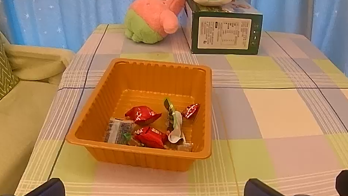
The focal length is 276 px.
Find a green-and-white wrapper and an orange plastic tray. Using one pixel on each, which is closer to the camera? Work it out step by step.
Green-and-white wrapper: pixel (177, 120), depth ≈ 49.3 cm
Orange plastic tray: pixel (151, 72), depth ≈ 58.9 cm
Depths: 49.3 < 58.9
Closer to the camera: green-and-white wrapper
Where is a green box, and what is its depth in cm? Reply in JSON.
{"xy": [226, 33], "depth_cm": 73.0}
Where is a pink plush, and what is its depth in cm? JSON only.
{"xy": [158, 13], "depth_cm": 75.8}
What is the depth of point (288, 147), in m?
0.468
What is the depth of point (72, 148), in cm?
46.9
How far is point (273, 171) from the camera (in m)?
0.424
